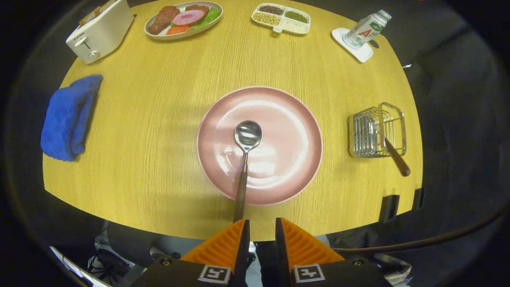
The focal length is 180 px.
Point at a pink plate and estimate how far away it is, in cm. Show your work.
Location: (283, 161)
Endpoints: (197, 145), (322, 145)
Size in pixels = 322 - 197 = 125 px
Actual size: about 20.2 cm
Depth = focal length * actual size / size in pixels = 180 * 20.2 / 125 = 29.1 cm
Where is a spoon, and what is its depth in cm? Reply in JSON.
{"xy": [248, 130], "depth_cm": 26.7}
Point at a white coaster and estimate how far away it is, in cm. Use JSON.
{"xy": [362, 53], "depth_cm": 39.6}
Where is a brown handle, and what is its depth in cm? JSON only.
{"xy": [400, 162], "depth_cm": 19.2}
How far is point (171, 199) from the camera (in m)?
0.247
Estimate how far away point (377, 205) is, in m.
0.336
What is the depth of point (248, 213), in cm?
27.6
